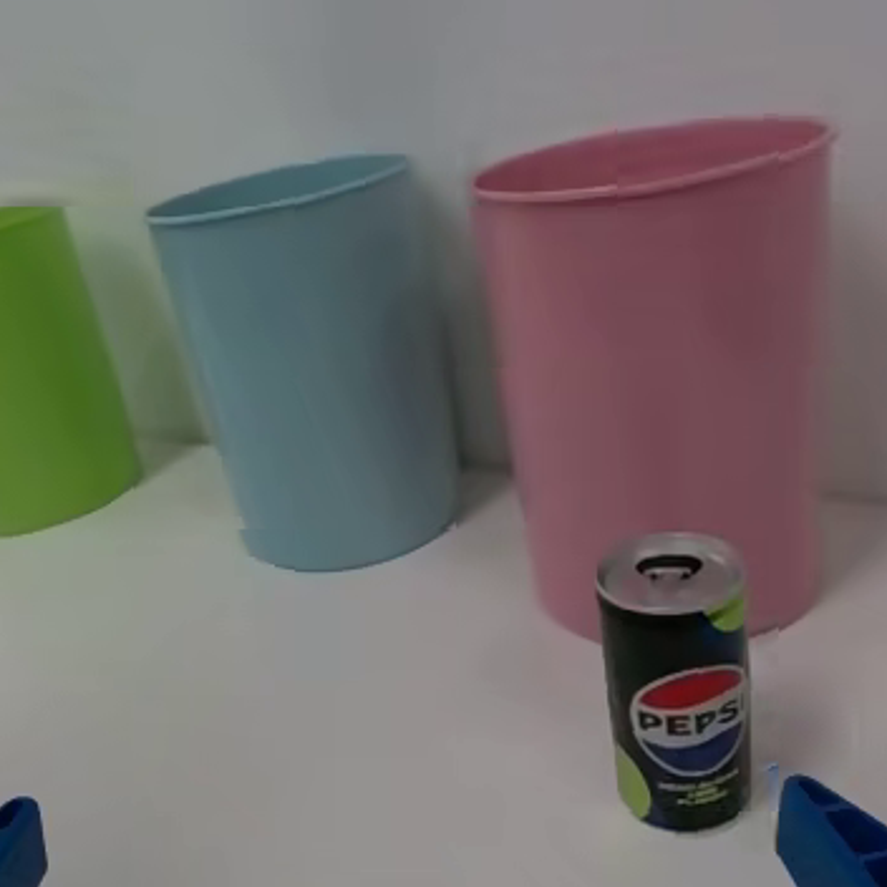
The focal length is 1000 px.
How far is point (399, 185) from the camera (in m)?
0.544
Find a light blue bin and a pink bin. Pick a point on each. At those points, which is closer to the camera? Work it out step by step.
Light blue bin: pixel (316, 359), depth: about 55.3 cm
Pink bin: pixel (661, 354), depth: about 41.2 cm
Comparison: 41.2 < 55.3
Closer to the camera: pink bin
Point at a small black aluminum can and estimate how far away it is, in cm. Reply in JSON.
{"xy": [676, 719], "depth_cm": 35.1}
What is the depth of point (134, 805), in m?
0.449
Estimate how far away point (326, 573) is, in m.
0.615
